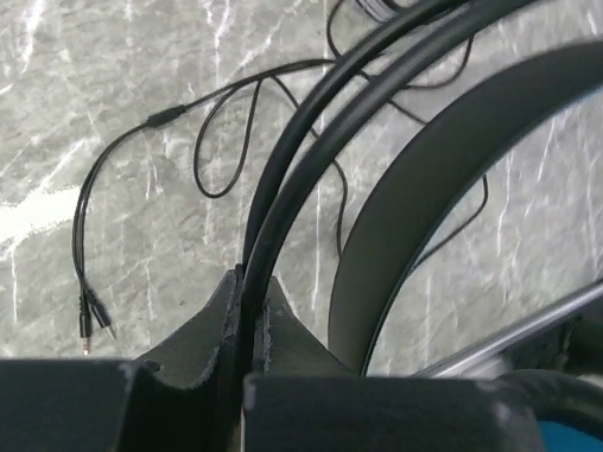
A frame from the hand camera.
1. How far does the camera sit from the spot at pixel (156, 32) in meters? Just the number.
0.40
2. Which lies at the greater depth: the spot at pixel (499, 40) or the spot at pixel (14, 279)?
spot at pixel (499, 40)
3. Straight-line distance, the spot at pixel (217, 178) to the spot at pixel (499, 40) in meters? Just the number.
0.36
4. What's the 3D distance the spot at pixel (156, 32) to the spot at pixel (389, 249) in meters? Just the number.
0.35
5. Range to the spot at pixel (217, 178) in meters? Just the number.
0.42
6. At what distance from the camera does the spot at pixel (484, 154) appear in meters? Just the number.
0.13
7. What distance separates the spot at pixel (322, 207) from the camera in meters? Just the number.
0.45
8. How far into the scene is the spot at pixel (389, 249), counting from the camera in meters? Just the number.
0.14
